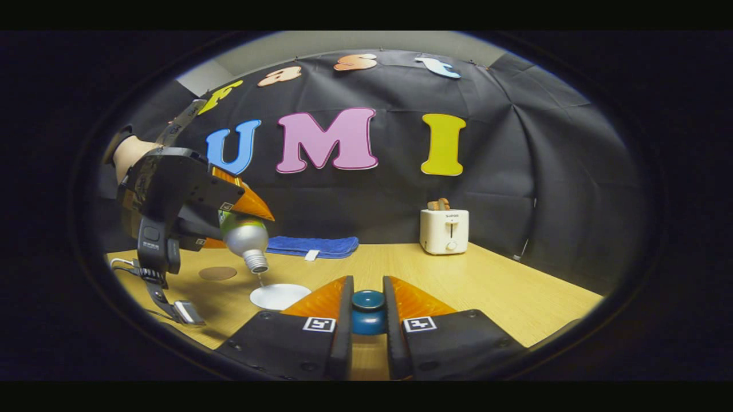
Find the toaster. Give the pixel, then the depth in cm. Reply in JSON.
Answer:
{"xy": [444, 230], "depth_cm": 42.9}

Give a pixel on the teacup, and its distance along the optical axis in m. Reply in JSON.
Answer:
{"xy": [368, 320], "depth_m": 0.093}

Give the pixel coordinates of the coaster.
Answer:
(217, 273)

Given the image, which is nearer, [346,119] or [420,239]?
[346,119]

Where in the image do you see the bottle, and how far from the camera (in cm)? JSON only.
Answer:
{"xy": [246, 237], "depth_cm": 16.3}

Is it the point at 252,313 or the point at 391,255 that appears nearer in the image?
the point at 252,313

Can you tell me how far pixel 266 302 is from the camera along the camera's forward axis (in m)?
0.162

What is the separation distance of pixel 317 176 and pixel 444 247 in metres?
0.472

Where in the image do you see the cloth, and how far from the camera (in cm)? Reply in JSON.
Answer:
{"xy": [312, 246], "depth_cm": 54.0}

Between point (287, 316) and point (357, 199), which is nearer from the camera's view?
point (287, 316)

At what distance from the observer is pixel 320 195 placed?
58.2 centimetres

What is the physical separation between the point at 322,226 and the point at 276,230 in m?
0.201

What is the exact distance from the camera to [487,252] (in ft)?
1.418

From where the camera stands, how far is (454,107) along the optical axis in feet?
1.457

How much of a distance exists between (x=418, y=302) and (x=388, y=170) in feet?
1.719

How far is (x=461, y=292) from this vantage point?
0.232m

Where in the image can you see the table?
(515,292)

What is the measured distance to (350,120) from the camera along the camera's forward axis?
1.600 ft

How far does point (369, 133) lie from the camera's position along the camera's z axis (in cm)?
50.7

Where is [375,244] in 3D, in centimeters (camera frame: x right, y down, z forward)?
(3.1, 10.4, 63.8)

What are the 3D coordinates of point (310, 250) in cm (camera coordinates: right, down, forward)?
(-17.0, 10.5, 49.9)

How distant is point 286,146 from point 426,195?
1.766 ft

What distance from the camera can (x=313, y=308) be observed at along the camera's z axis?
87 millimetres
